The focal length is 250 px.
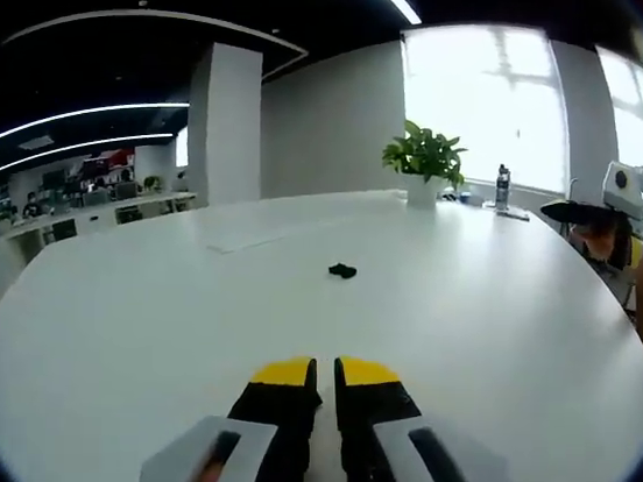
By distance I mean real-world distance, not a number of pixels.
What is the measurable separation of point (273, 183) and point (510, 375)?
355.1 cm

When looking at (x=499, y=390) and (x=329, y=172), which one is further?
(x=329, y=172)

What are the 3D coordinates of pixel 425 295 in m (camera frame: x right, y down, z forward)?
(0.104, 0.054, 0.227)

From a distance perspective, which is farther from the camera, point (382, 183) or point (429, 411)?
point (382, 183)

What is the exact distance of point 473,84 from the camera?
1706mm

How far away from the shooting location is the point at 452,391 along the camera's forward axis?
11.0cm

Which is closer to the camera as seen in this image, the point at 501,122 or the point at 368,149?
the point at 501,122

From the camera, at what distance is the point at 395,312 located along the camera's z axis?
0.199 meters

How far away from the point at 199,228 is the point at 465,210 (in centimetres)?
93.8

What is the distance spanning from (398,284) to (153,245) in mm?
422

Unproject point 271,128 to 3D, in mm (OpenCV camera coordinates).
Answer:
(-704, -1614, 3240)

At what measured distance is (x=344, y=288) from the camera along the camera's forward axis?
0.246 metres

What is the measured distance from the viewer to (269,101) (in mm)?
3155

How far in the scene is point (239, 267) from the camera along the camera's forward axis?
0.297m

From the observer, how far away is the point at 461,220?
2.068ft

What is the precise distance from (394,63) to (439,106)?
709 millimetres

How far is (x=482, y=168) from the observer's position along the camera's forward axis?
6.236 feet

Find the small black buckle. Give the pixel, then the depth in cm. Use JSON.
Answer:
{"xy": [340, 270], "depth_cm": 28.0}
